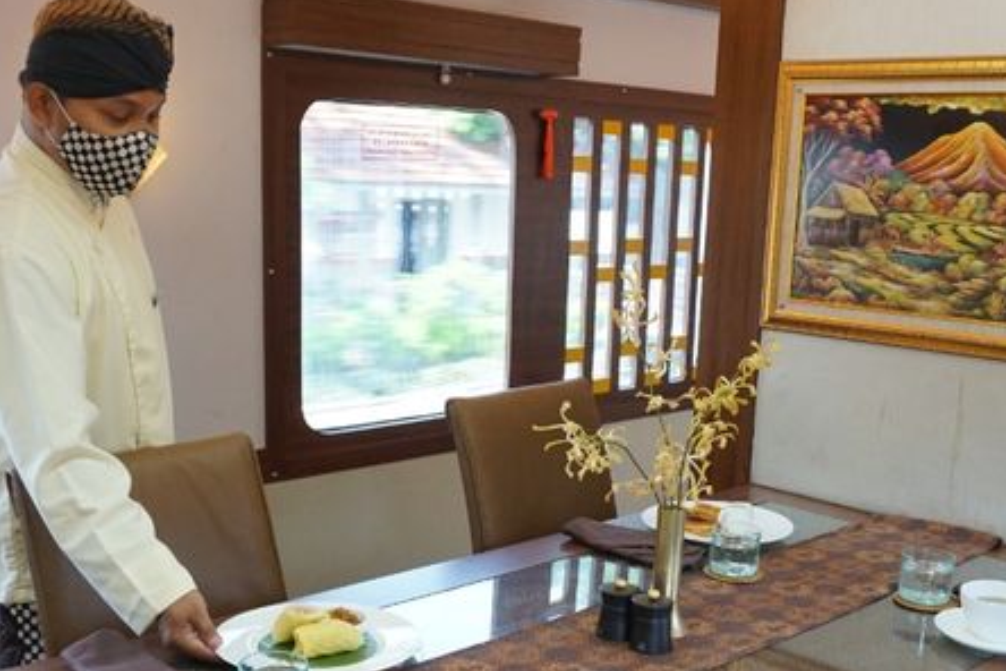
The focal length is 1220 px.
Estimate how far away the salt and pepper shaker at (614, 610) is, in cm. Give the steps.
Edge pixels: (621, 578), (611, 642)
Actual span ≈ 9.6 cm
Span in the image = sqrt((621 - 611)^2 + (642 - 578)^2) = 65 px
Depth = focal length * actual span / span in the image = 1220 * 9.6 / 65 = 180.2 cm
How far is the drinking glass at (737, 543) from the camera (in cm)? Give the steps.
Edge pixels: (734, 503), (733, 582)
Actual span ≈ 13.8 cm
Span in the image = sqrt((734 - 733)^2 + (582 - 503)^2) = 79 px
Depth = focal length * actual span / span in the image = 1220 * 13.8 / 79 = 213.1 cm
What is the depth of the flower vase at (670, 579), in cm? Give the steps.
Edge pixels: (671, 503), (671, 638)
Actual span ≈ 20.5 cm
Span in the image = 638 - 503 = 135 px
Depth = focal length * actual span / span in the image = 1220 * 20.5 / 135 = 185.3 cm
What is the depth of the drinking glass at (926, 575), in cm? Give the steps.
Edge pixels: (926, 547), (926, 611)
Actual span ≈ 10.6 cm
Span in the image = 611 - 547 = 64 px
Depth = focal length * actual span / span in the image = 1220 * 10.6 / 64 = 202.1 cm
